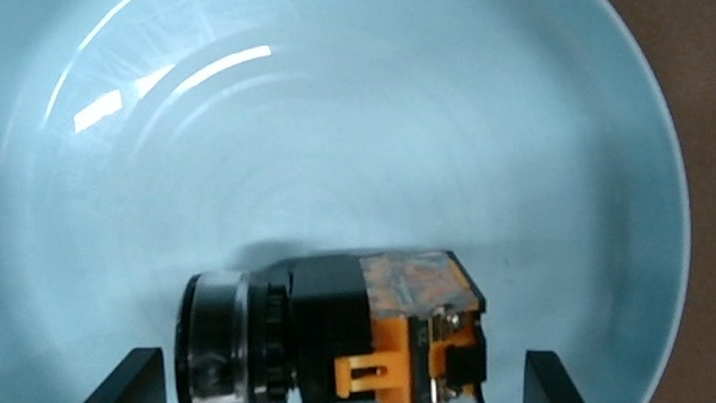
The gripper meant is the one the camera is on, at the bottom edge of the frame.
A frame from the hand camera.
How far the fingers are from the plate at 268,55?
The fingertips are 8.9cm from the plate at 268,55.
